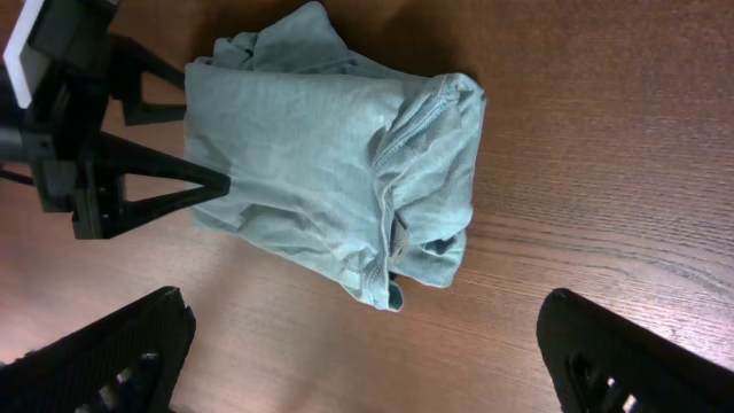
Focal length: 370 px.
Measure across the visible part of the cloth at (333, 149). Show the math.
Physical size ≈ 20.8 cm
Edges: (186, 78), (470, 215)
Apparent size = √((470 - 186)² + (215 - 78)²) = 315 px
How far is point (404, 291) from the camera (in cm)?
29.9
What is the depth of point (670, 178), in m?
0.208
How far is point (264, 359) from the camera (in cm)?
39.1
